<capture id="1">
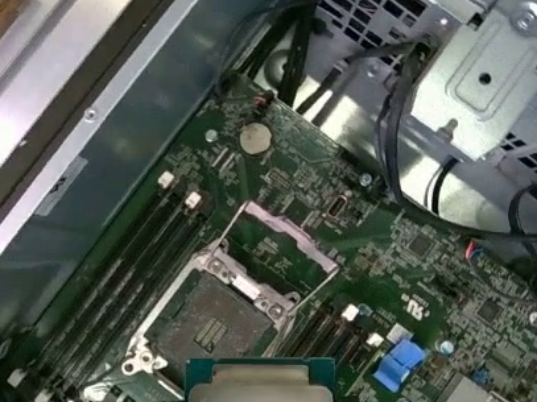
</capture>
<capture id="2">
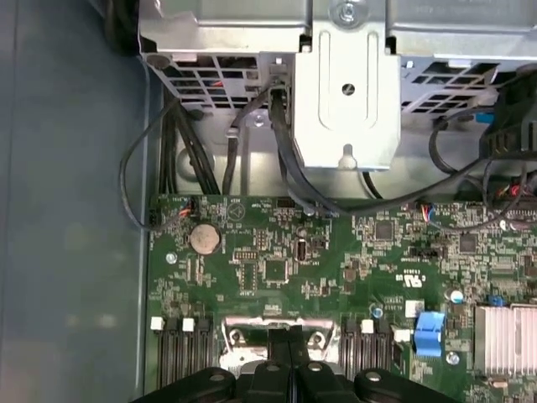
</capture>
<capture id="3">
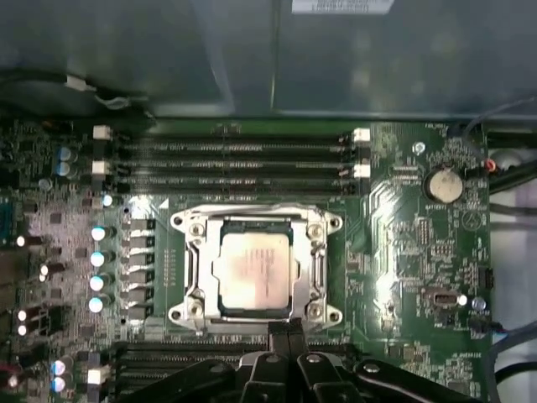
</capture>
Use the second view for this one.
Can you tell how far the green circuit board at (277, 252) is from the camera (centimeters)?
22.9
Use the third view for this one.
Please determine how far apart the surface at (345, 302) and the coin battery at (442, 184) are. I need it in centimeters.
9.1
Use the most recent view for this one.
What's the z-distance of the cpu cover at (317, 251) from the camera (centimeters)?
19.4
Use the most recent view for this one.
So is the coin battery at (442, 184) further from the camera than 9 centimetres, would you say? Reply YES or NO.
YES
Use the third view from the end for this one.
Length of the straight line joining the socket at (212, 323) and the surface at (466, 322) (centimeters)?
15.7
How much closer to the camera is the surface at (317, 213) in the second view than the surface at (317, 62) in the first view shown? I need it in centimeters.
12.9
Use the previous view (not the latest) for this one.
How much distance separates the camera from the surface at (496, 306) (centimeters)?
22.0
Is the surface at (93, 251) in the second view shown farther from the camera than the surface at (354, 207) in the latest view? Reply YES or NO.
NO
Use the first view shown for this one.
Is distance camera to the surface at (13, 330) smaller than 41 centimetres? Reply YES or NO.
YES
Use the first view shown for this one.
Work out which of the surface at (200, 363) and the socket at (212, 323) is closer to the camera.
surface at (200, 363)
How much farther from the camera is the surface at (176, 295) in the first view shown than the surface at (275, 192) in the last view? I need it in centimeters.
11.8
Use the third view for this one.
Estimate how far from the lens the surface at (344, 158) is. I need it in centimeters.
19.8
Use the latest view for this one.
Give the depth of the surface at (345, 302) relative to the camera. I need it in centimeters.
19.8
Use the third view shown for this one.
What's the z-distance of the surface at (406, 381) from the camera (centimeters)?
10.1
